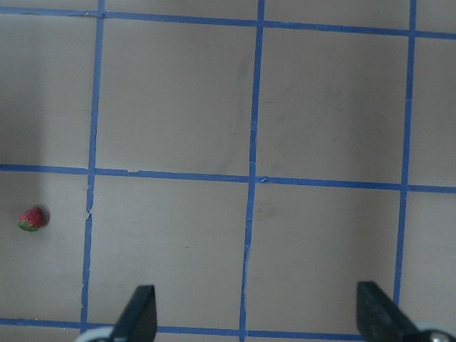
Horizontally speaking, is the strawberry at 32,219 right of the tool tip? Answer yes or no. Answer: no
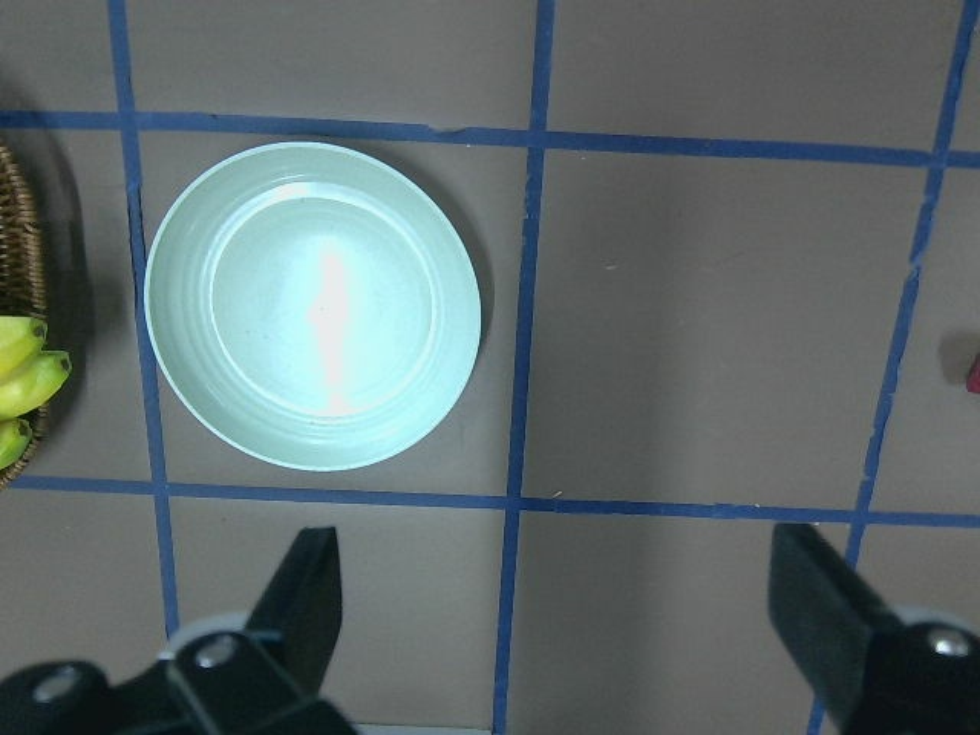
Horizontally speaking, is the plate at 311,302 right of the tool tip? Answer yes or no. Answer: no
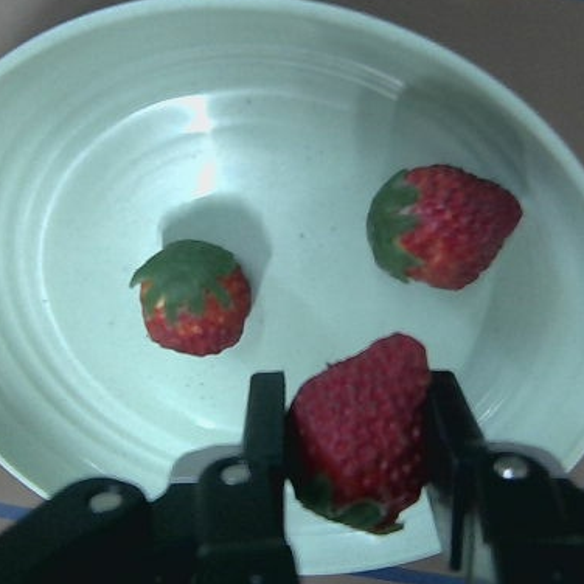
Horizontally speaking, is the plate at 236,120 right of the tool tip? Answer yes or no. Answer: no
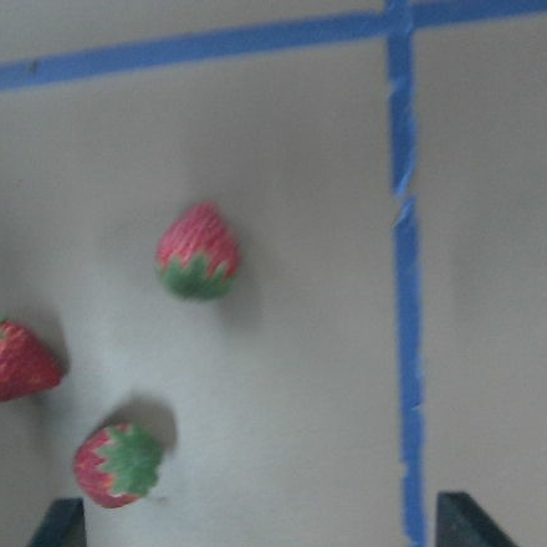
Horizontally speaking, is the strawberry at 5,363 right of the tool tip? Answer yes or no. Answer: no
